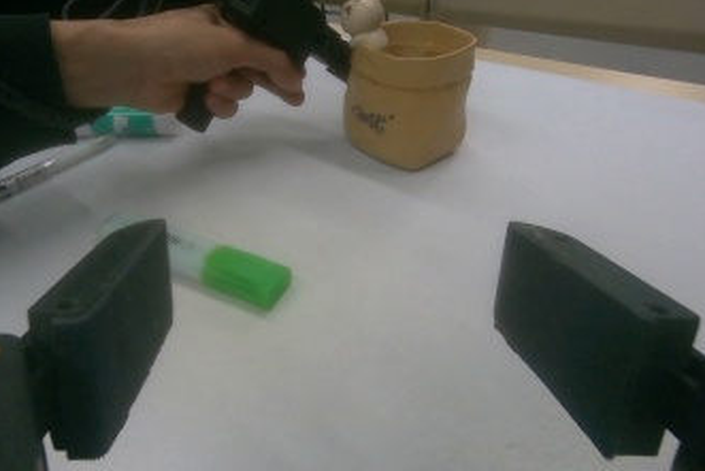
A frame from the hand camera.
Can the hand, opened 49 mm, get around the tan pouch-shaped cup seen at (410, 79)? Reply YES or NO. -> NO
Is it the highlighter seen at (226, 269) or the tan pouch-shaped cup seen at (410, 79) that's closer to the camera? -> highlighter
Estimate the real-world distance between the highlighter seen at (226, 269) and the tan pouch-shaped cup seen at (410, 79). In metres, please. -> 0.153
